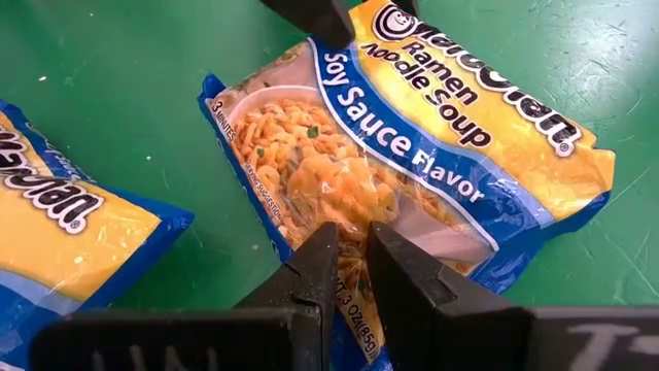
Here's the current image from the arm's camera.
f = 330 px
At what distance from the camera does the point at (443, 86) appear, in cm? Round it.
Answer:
11 centimeters.
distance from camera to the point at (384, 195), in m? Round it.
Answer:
0.10 meters.
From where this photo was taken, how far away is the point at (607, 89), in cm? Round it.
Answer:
13 centimeters.
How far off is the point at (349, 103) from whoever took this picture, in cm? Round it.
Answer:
11 centimeters.
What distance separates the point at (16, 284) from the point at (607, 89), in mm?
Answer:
212 millimeters.
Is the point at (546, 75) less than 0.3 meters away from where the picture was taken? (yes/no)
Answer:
Yes.
